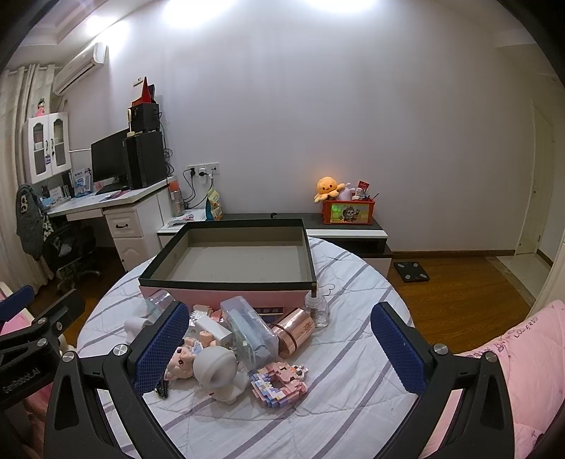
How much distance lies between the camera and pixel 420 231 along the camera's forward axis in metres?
1.579

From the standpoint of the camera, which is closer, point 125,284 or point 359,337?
point 359,337

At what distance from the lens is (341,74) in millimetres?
1115

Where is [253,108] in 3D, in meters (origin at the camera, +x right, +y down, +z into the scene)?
(-0.169, -0.902, 1.270)

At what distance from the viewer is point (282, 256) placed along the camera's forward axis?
1.497ft

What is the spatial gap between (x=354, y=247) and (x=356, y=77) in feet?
3.873

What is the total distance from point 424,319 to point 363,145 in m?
1.224

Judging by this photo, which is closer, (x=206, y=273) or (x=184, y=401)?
(x=184, y=401)

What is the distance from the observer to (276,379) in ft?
0.677

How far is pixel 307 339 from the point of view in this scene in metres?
0.268

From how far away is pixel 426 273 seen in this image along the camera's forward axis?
1.441 metres

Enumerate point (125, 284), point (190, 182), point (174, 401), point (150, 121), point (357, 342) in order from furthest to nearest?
point (190, 182) > point (150, 121) > point (125, 284) > point (357, 342) > point (174, 401)

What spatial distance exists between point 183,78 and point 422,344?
5.939ft

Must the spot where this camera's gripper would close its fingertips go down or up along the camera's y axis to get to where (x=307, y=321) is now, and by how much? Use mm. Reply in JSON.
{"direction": "down", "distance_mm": 62}

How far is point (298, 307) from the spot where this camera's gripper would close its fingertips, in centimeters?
18.6

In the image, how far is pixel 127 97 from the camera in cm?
117.9

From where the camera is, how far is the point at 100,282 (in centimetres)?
144.4

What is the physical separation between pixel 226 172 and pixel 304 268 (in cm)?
127.7

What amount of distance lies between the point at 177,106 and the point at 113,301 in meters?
1.523

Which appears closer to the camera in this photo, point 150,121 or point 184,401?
point 184,401

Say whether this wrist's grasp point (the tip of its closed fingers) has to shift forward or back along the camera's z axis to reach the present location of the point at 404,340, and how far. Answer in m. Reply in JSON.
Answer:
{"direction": "back", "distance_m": 0.059}

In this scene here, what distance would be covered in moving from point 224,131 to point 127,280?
4.235 ft

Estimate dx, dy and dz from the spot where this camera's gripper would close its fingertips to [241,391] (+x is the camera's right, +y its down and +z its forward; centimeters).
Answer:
(-3.9, 12.0, 5.8)

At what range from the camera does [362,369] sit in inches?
8.47

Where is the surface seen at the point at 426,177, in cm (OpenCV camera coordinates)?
(116.9, -51.5, 137.7)

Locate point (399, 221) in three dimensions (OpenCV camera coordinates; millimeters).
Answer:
(974, -165, 1563)

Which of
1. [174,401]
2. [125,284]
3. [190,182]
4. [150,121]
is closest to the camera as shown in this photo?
[174,401]
